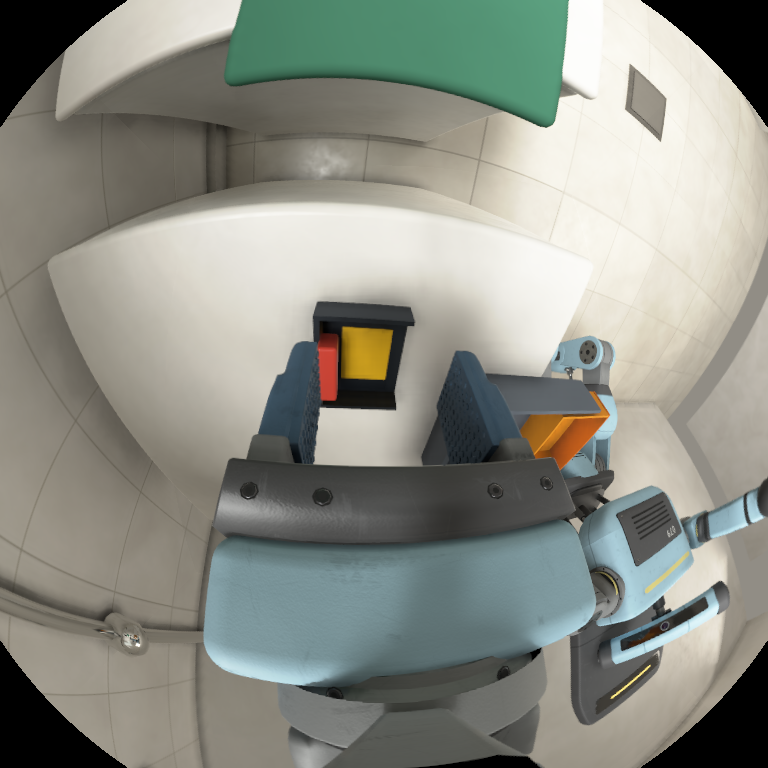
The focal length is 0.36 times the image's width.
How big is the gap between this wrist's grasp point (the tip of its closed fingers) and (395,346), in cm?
13.1

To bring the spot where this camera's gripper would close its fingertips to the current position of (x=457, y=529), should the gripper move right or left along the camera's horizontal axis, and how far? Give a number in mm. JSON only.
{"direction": "right", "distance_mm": 17}

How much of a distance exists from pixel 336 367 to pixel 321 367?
1.3cm

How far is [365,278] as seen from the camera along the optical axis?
0.699 feet

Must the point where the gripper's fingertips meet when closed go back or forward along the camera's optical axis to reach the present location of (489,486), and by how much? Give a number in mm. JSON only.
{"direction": "back", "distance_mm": 66}

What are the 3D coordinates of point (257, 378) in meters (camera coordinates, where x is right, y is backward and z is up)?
(-0.135, -0.277, 0.006)

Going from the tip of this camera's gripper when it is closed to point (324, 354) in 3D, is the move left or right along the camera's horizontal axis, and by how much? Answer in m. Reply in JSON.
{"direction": "left", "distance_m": 0.047}

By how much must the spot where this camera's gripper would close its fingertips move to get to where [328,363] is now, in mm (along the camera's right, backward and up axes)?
(-45, -91, 13)

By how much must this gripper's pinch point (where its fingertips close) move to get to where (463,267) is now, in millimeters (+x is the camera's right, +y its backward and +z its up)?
(66, -78, 93)

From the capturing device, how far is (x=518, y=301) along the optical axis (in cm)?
23.2

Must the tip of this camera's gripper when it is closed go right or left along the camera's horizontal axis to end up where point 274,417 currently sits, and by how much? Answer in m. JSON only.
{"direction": "left", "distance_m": 0.034}

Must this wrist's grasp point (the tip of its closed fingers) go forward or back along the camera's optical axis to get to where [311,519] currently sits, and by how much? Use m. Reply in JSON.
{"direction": "back", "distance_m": 0.077}

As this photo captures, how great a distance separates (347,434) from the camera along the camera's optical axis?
13.80 inches

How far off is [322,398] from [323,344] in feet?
0.18

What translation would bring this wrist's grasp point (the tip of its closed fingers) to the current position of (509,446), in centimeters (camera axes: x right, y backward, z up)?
(4.1, 4.9, -2.3)

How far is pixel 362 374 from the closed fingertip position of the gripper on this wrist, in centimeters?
14.7

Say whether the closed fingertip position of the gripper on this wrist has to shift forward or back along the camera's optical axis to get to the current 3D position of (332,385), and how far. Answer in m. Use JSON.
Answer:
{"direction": "forward", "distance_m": 0.108}

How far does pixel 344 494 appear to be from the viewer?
0.198ft

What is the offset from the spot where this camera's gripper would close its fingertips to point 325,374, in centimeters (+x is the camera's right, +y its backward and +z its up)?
(-4.9, -9.9, 0.5)
